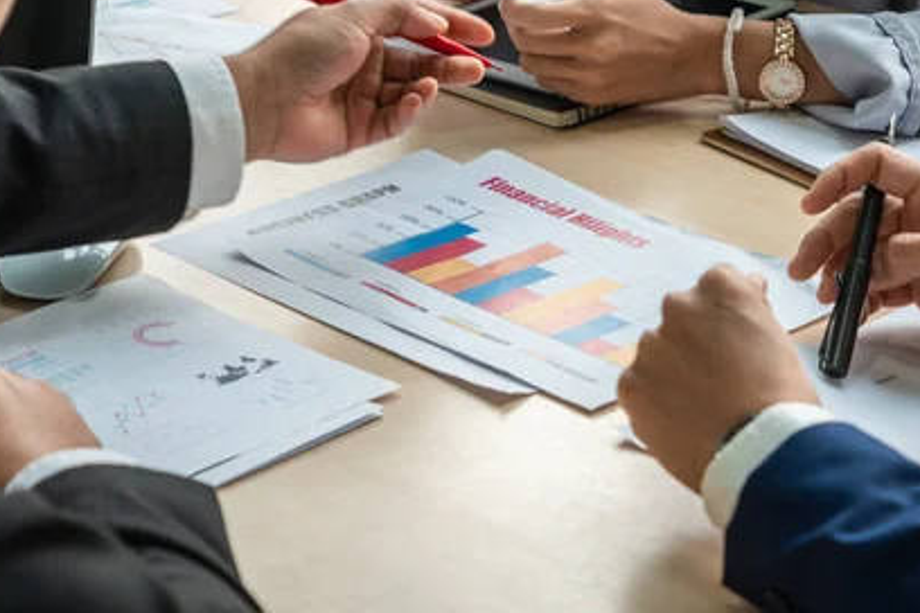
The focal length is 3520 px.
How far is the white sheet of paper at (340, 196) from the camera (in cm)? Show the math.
Edge pixels: (171, 235), (533, 393)
True span ≈ 28.9 cm
Apparent span = √((533 − 171)² + (393 − 235)²) = 395 px
Depth = focal length × true span / apparent span = 3520 × 28.9 / 395 = 257.5 cm
